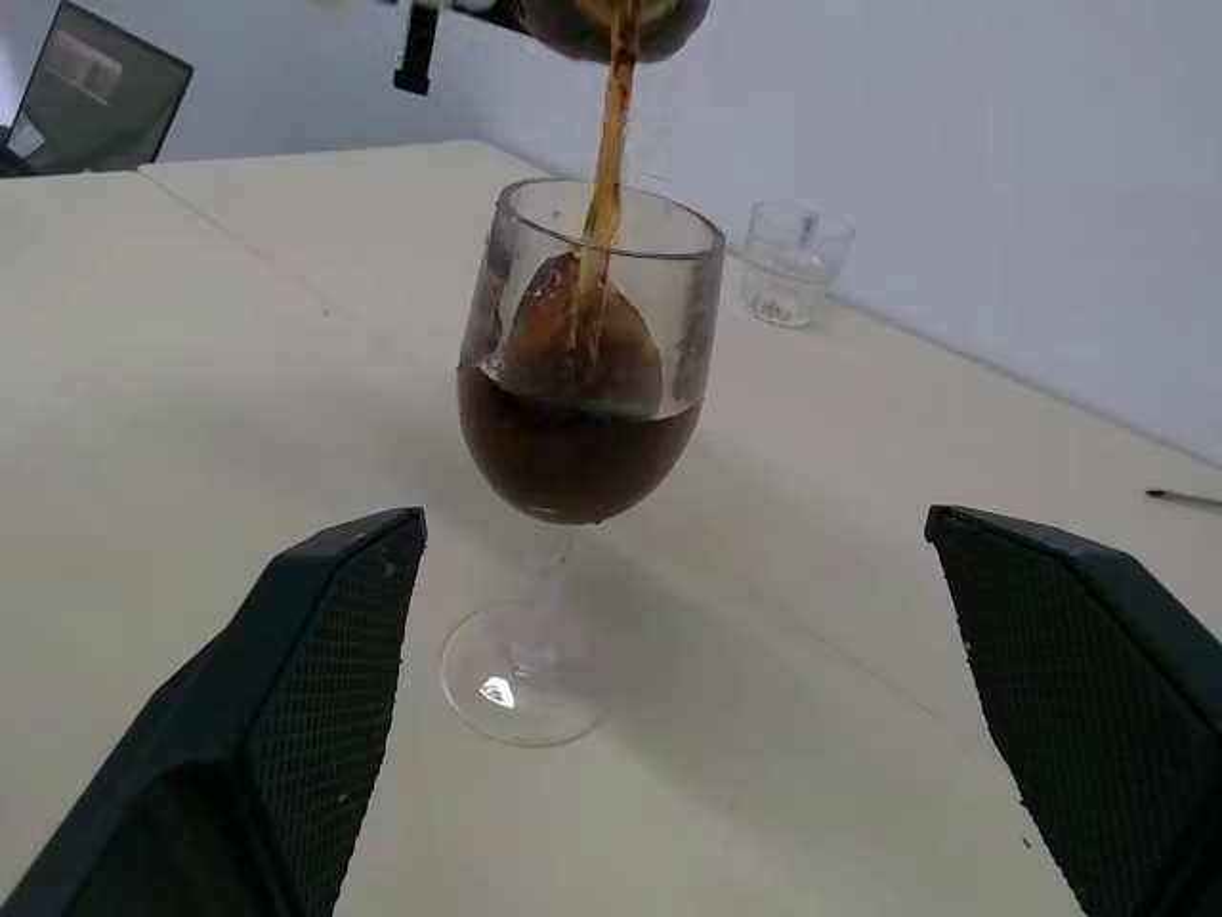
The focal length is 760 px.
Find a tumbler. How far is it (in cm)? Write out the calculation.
Position in the image: (795, 264)
Edge pixels: (769, 323), (807, 211)
Size in the image = sqrt((807 - 769)**2 + (323 - 211)**2) = 118 px
Physical size ~ 9.8 cm
Distance = focal length * physical size / size in the image = 760 * 9.8 / 118 = 63.1 cm
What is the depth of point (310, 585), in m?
0.072
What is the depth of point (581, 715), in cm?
27.8
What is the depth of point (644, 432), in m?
0.193
